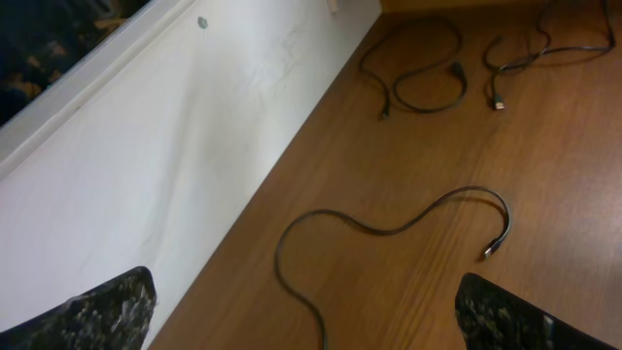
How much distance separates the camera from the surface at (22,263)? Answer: 411 mm
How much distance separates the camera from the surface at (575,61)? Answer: 610 mm
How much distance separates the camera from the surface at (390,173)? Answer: 617 mm
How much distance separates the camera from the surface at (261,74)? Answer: 664 mm
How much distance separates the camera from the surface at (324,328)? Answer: 489 mm
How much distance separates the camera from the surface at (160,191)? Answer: 542 mm
